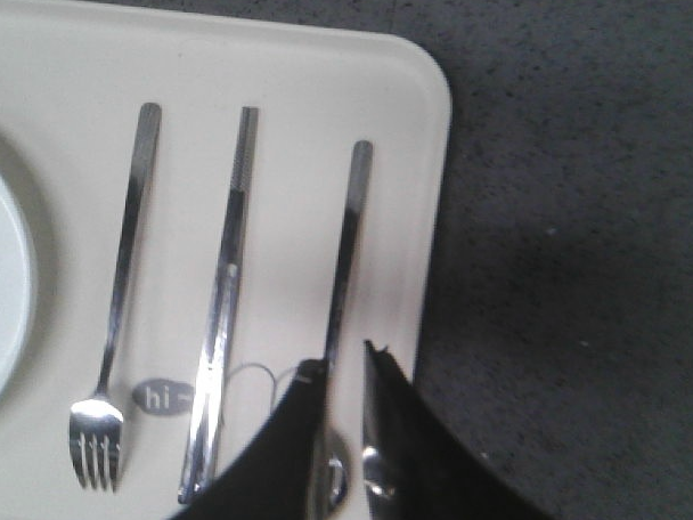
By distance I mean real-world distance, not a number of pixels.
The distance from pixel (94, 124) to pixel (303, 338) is 142 mm.
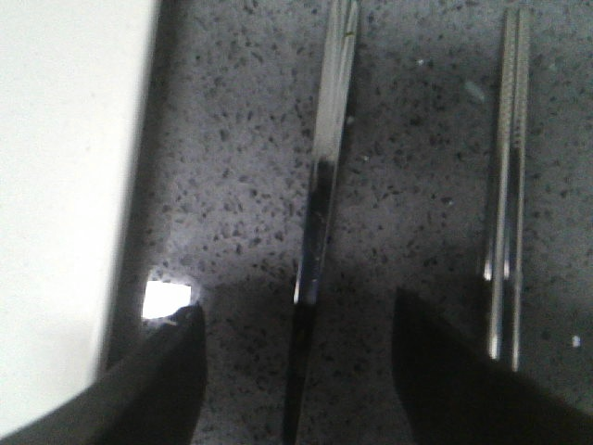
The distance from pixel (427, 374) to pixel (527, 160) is 81 mm.
